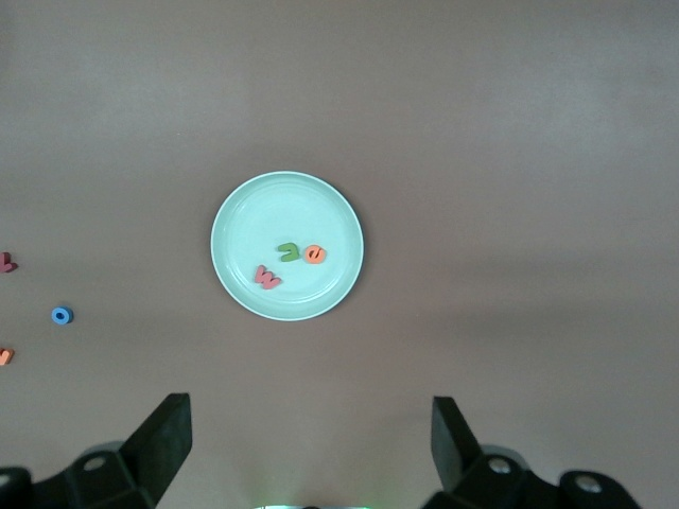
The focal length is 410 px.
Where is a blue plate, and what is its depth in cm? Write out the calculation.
Location: (277, 209)
Edges: (214, 221), (359, 270)
Apparent span = √((359 - 214)² + (270 - 221)²) = 153 px
Real span ≈ 19.8 cm
Depth = focal length × real span / apparent span = 410 × 19.8 / 153 = 53.1 cm
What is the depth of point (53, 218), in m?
0.554
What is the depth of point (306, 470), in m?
0.633
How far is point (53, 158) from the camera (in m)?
0.536
